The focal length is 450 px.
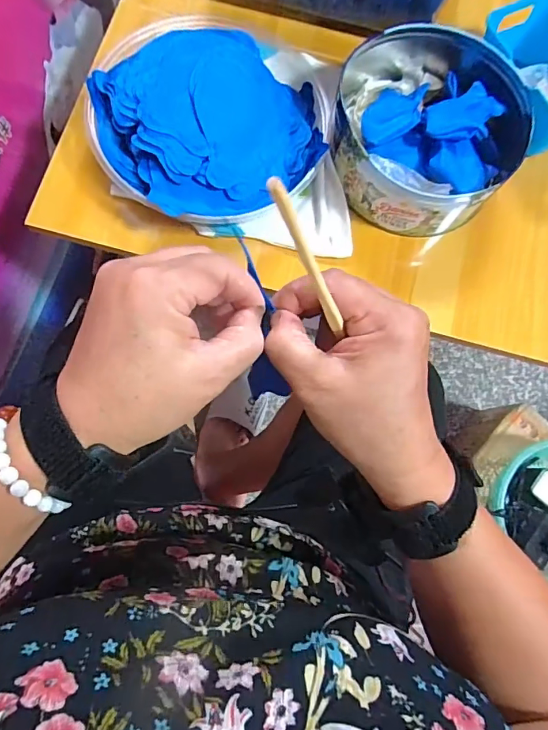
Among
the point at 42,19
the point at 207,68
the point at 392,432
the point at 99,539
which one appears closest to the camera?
the point at 392,432

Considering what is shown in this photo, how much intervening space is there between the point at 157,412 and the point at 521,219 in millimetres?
460

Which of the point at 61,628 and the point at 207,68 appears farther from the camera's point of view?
the point at 207,68

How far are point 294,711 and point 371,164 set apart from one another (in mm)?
405

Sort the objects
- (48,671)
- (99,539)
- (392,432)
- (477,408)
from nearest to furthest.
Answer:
1. (48,671)
2. (392,432)
3. (99,539)
4. (477,408)

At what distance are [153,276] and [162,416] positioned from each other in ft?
0.217

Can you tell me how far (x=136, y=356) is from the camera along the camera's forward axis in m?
0.203

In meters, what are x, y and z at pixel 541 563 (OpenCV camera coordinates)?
(0.410, 0.304, 0.696)

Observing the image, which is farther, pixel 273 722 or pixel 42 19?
pixel 42 19

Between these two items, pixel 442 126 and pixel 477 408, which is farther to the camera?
pixel 477 408

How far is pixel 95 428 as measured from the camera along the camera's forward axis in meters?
0.208

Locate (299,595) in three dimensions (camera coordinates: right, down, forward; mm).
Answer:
(17, 153, 299)

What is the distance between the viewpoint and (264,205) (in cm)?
45.5

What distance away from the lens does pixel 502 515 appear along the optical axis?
679mm

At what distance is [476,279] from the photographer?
46.6cm

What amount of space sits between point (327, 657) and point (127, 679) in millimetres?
87

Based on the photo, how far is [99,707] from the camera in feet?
0.541

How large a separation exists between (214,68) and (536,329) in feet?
1.350

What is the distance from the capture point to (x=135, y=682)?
17.7cm

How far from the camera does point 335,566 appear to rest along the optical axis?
14.45 inches

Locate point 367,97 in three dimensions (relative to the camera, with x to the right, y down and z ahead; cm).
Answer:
(10.1, -29.0, 48.9)

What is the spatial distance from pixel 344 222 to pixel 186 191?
0.161 m

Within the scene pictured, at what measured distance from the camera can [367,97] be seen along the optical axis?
1.603ft
